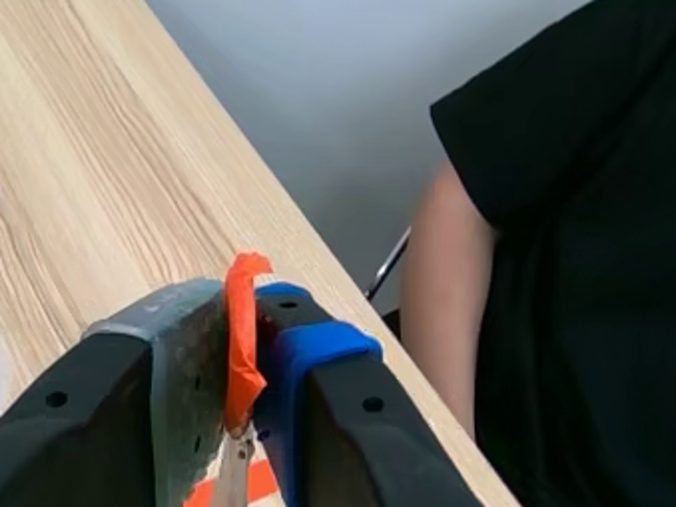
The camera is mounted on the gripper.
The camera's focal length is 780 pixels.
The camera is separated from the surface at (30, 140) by 0.54m.
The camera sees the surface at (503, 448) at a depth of 0.68m.
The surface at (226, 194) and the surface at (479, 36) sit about 0.41m from each other.
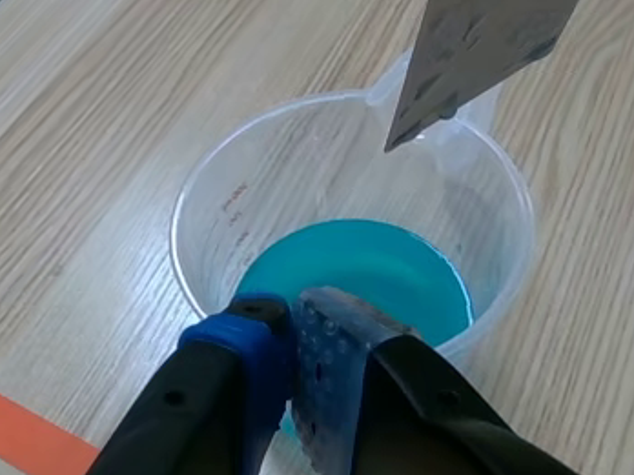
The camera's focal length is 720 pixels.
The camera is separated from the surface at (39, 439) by 0.25m.
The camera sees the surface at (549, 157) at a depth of 0.32m.
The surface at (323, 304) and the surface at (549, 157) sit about 0.23m from each other.
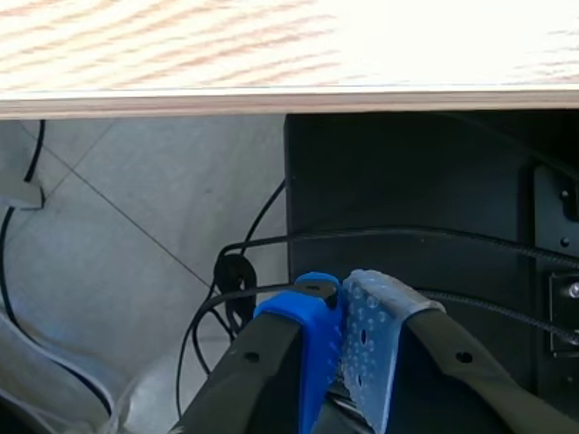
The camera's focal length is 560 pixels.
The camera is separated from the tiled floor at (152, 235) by 0.85m.
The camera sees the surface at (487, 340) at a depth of 0.37m.
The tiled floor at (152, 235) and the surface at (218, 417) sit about 0.80m from each other.
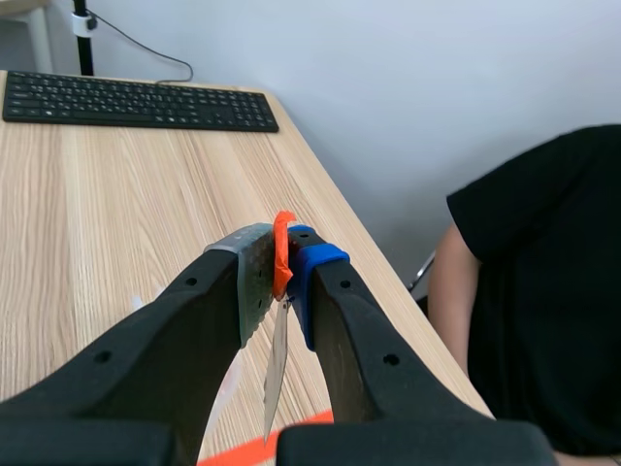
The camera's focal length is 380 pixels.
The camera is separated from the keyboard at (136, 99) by 0.63m.
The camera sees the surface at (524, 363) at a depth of 0.57m.
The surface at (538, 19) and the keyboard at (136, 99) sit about 0.69m from each other.
